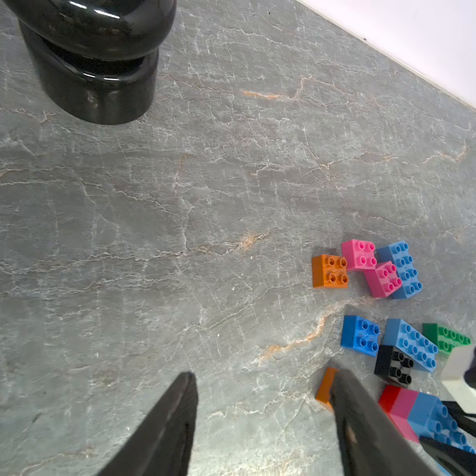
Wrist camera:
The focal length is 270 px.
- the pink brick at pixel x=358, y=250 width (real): 3.7 centimetres.
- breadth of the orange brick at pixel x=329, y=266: 3.7 centimetres.
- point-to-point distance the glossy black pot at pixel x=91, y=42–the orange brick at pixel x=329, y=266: 25.8 centimetres.
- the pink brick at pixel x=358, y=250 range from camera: 30.8 centimetres.
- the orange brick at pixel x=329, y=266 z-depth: 28.6 centimetres.
